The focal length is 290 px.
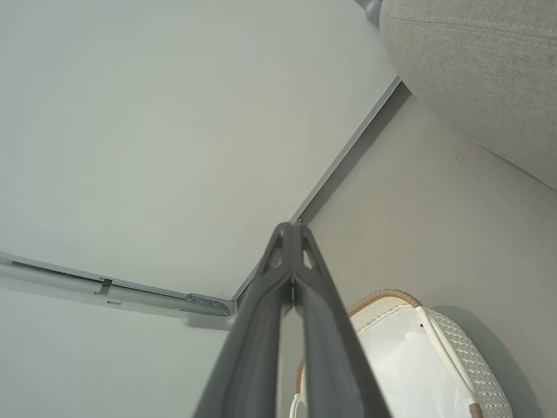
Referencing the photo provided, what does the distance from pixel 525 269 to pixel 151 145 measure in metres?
0.745

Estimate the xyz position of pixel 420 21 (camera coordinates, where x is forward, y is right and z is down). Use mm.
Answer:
(280, 144, -190)

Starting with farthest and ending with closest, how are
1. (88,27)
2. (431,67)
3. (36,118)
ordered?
(36,118), (88,27), (431,67)

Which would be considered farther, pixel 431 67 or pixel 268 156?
pixel 268 156

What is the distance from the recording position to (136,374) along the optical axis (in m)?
0.686

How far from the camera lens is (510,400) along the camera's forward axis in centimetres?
35.8

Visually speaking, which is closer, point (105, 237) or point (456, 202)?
point (456, 202)

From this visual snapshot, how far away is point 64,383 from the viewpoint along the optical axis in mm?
594

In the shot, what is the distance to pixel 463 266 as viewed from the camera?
1.555ft

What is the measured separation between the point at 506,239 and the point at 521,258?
3.5 centimetres

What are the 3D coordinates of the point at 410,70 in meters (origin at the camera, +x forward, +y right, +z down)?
(0.343, 0.162, -0.170)

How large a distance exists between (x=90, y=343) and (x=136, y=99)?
58.3 centimetres

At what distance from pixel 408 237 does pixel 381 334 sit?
8.28 inches

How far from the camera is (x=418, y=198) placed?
0.597 meters

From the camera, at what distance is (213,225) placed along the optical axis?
83.4cm

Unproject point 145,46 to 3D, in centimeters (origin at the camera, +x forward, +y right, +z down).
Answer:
(55.3, -26.0, -32.0)

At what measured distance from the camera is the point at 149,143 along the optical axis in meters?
0.666

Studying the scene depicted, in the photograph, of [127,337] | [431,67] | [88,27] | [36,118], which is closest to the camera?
[431,67]

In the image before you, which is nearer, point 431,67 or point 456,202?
point 431,67

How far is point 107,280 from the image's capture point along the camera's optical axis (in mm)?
885

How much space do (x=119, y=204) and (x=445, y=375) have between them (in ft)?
2.553

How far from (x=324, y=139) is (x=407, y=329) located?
474 millimetres

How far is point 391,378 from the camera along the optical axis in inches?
18.16
